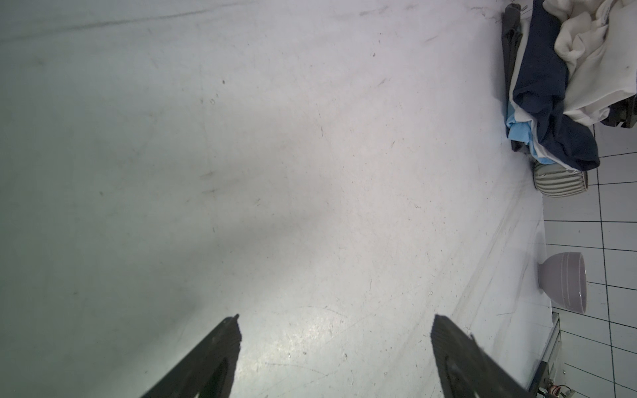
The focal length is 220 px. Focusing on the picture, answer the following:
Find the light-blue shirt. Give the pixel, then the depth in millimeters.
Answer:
(517,132), 384 millimeters

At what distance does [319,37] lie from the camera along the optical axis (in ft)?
0.507

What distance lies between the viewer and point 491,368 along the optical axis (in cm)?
6.6

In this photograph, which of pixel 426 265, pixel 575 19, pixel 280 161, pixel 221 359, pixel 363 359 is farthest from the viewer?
pixel 575 19

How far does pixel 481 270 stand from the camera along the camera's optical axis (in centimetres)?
30.5

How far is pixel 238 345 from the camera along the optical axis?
9.6cm

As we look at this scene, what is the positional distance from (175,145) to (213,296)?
0.230ft

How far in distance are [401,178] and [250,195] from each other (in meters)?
0.138

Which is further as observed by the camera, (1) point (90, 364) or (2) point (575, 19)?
(2) point (575, 19)

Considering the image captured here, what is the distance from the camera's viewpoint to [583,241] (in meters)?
0.522

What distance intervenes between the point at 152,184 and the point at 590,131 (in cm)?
58.6

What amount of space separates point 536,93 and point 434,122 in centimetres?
22.1

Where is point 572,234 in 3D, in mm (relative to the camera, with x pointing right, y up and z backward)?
(581, -76, -535)

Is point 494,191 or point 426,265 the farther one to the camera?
point 494,191

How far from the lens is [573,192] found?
1.466 feet

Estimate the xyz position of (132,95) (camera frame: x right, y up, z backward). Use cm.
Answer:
(-8.3, 4.1, -9.4)

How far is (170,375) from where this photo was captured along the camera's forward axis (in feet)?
0.211

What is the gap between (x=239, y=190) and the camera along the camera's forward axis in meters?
0.119
